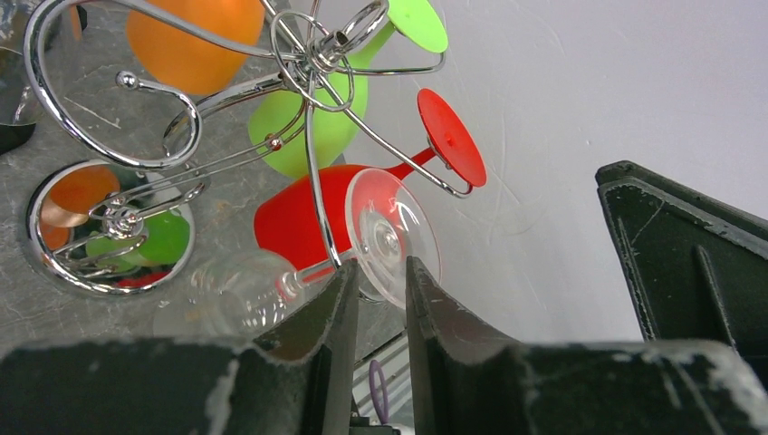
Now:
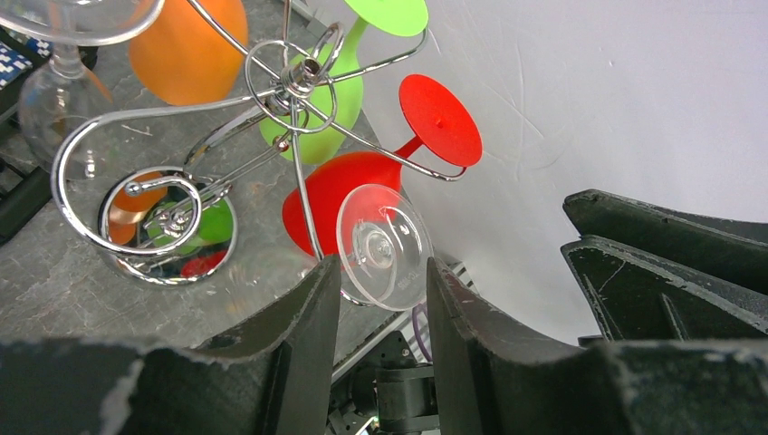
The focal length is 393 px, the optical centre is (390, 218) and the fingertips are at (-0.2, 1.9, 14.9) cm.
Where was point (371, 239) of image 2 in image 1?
[378, 230]
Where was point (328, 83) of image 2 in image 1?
[347, 72]
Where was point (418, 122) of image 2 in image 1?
[434, 131]
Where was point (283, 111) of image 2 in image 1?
[299, 83]
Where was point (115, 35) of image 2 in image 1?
out of view
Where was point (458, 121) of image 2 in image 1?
[465, 145]
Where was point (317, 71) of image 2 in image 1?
[347, 42]
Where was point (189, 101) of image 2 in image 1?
[182, 83]
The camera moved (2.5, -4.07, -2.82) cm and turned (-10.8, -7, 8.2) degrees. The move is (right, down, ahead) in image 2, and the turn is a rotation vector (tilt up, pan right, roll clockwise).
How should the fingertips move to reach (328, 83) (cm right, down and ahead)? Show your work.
In image 1: (347, 72)
Lens distortion: small
With the camera's turn undone = (347, 72) rotated by (10.8, 7, -8.2) degrees = (366, -13)
Shift in y = -13 - 83 = -96 px
Pixels from centre = -13 - 218 = -231 px
Depth = (focal length * move down - pixels from centre * move ahead) / shift = (393 * (-4.07) - (-231) * (-2.82)) / (-96) = (-1599.51 - 651.42) / (-96) = -2250.93 / (-96) = 23.4 cm
Right of the camera = (x - centre x) * depth / focal length = (328 - 390) * 23.4 / 393 = -3.7 cm
Down from the camera = (y - centre y) * depth / focal length = (83 - 218) * 23.4 / 393 = -8.0 cm
From the fingertips = (right, down, depth) - fingertips = (-3.7, -8.0, 23.4) - (-0.2, 1.9, 14.9) = (-3.5, -9.9, 8.5) cm
Between the fingers? no
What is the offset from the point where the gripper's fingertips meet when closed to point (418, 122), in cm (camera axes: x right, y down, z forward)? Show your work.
In image 1: (434, 131)
Lens distortion: small
With the camera's turn undone = (434, 131) rotated by (10.8, 7, -8.2) degrees = (468, 37)
Shift in y = 37 - 122 = -85 px
Pixels from centre = 37 - 218 = -181 px
Depth = (focal length * move down - pixels from centre * move ahead) / shift = (393 * (-4.07) - (-181) * (-2.82)) / (-85) = (-1599.51 - 510.42) / (-85) = -2109.93 / (-85) = 24.8 cm
Right of the camera = (x - centre x) * depth / focal length = (418 - 390) * 24.8 / 393 = 1.8 cm
Down from the camera = (y - centre y) * depth / focal length = (122 - 218) * 24.8 / 393 = -6.1 cm
From the fingertips = (right, down, depth) - fingertips = (1.8, -6.1, 24.8) - (-0.2, 1.9, 14.9) = (2.0, -8.0, 9.9) cm
Between the fingers? no
